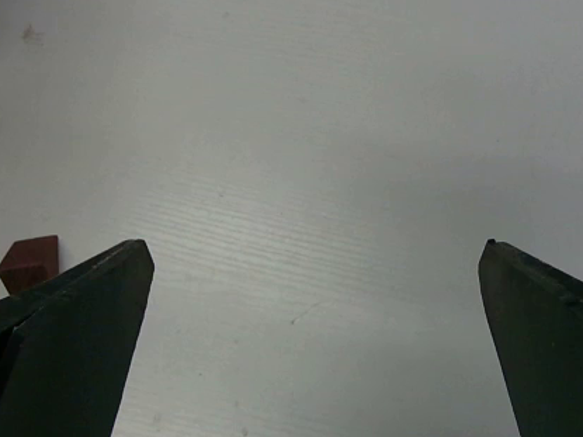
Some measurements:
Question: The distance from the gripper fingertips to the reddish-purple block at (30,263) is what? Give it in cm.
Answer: Close to 24.9 centimetres.

